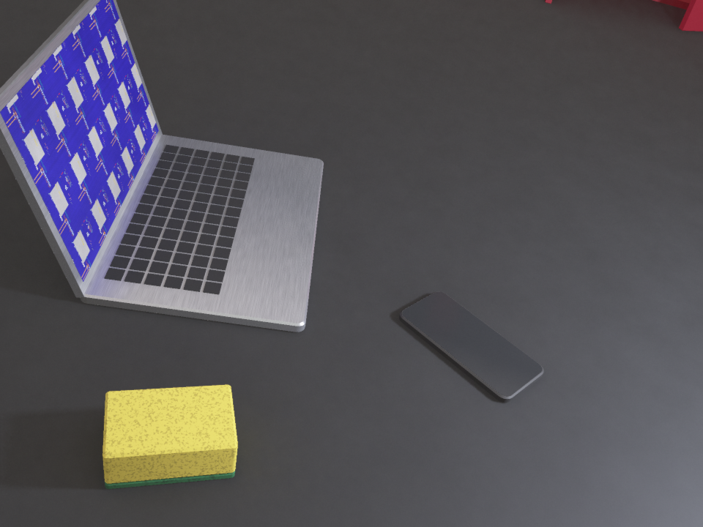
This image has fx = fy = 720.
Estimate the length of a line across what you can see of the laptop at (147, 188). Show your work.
True span ≈ 33.1 cm
Edge pixels: (8, 80), (306, 312)
Span in pixels = √((306 - 8)² + (312 - 80)²) = 378 px
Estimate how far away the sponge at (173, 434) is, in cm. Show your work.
True span ≈ 9.5 cm
Edge pixels: (103, 440), (235, 429)
Span in pixels = √((235 - 103)² + (440 - 429)²) = 132 px
Depth = focal length × true span / span in pixels = 720 × 9.5 / 132 = 51.8 cm
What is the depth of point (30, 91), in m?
0.62
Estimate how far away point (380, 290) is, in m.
0.77
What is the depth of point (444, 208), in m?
0.92
